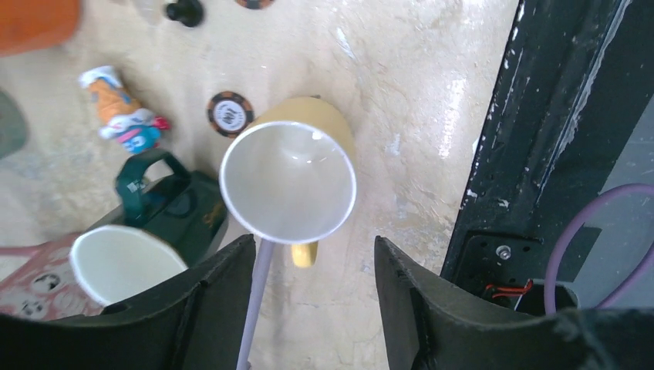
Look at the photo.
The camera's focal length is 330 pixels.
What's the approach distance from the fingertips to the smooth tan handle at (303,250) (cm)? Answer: 4.0 cm.
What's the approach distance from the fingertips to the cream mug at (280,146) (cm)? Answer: 14.1 cm.
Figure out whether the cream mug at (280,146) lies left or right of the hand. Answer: Left.
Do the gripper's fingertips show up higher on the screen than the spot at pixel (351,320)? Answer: Yes.
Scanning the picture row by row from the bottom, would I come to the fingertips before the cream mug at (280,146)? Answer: Yes.
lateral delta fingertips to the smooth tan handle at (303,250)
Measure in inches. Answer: 0.5 in to the left.
